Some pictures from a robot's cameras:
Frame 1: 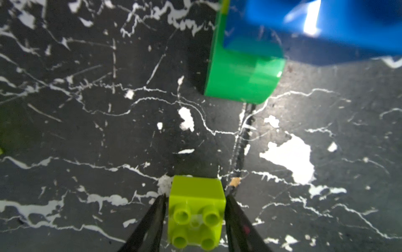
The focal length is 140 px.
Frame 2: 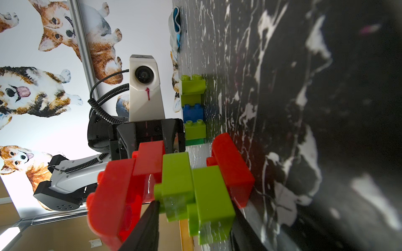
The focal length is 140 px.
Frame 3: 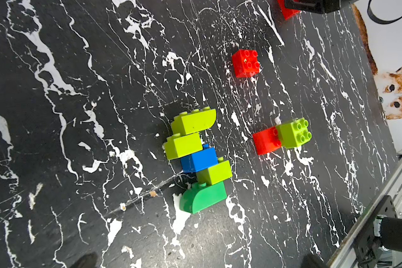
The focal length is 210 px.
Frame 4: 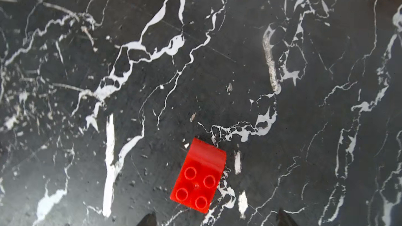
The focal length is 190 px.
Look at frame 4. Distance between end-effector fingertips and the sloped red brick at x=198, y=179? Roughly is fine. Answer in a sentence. Measured from the fingertips, the sloped red brick at x=198, y=179 is 6 cm away.
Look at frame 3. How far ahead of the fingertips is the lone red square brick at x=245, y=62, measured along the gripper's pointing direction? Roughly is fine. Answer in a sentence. Along the gripper's pointing direction, the lone red square brick at x=245, y=62 lies ahead of the fingertips by 25 cm.
